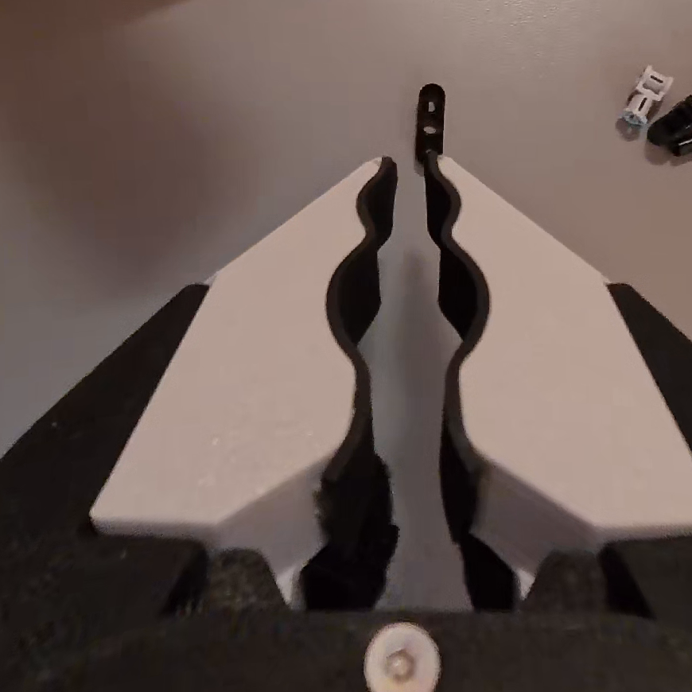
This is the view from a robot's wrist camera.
Operator: What distance is the thin black three-hole beam at 430,116 from the camera at?
1) 10 cm
2) 17 cm
Robot: 2) 17 cm
Operator: What distance is there between the thin black three-hole beam at 430,116 and point 489,5?
1) 4 cm
2) 2 cm
Robot: 1) 4 cm
Operator: what is distance between point 647,76 and point 622,468
1) 9 cm
2) 13 cm
3) 20 cm
Robot: 2) 13 cm
Operator: Which object lies further away from the lens, point 380,334 or point 452,315?
1) point 380,334
2) point 452,315
Robot: 1) point 380,334
Operator: Tell me how far into the scene point 489,5 sits, measured from the camera.
1) 55 cm
2) 100 cm
3) 30 cm
4) 17 cm
Robot: 4) 17 cm
Operator: Give me the range from the camera to point 622,468.
1) 13 cm
2) 7 cm
3) 4 cm
4) 24 cm
Robot: 2) 7 cm
Operator: From the camera, how far is point 647,76?
1) 24 cm
2) 16 cm
Robot: 2) 16 cm
